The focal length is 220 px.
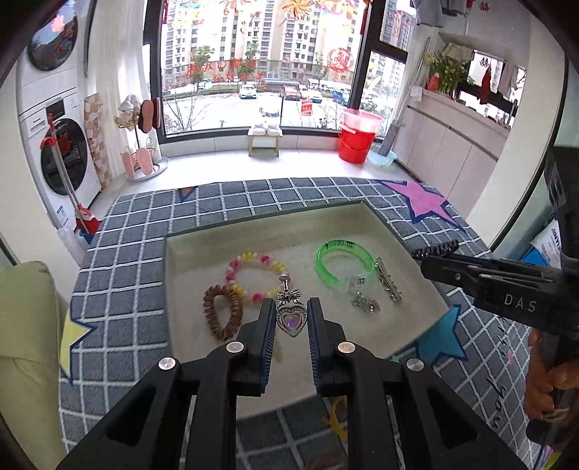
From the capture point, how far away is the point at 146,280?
0.758 feet

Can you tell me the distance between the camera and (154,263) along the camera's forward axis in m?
0.25

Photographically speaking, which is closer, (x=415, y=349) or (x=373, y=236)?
(x=415, y=349)

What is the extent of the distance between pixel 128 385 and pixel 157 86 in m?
2.01

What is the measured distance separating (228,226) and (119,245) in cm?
17.8

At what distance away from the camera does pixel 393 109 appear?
1732mm

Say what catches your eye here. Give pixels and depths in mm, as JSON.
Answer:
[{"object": "tray", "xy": [253, 224], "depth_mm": 281}, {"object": "heart pendant", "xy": [291, 320], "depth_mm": 124}]

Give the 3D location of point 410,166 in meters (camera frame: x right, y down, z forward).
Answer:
(1.122, -0.766, 1.805)

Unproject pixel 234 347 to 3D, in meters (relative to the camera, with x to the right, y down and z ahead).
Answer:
(-0.021, 0.036, 0.074)

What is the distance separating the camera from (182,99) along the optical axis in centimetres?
140.9

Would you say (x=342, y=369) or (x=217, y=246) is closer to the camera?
(x=342, y=369)

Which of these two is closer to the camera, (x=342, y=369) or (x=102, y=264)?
(x=342, y=369)

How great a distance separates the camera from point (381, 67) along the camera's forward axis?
1466 mm

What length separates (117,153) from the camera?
1.24m

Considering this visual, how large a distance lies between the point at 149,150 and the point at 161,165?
0.17 metres

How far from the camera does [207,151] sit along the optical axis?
1746 millimetres

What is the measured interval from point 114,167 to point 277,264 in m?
1.88

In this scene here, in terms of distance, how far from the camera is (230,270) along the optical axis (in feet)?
0.81
